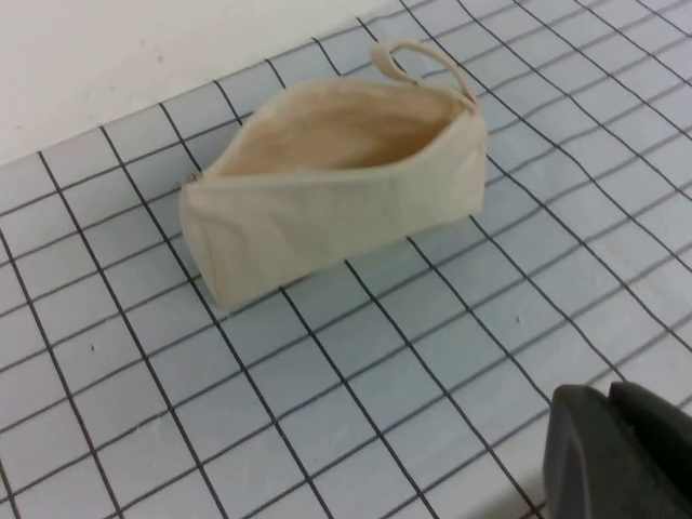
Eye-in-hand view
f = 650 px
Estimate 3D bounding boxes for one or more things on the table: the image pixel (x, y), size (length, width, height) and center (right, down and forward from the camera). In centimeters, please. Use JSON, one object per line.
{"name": "beige fabric pouch", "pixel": [325, 173], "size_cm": [27.8, 13.7, 10.2], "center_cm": [2.5, -7.6, 45.1]}

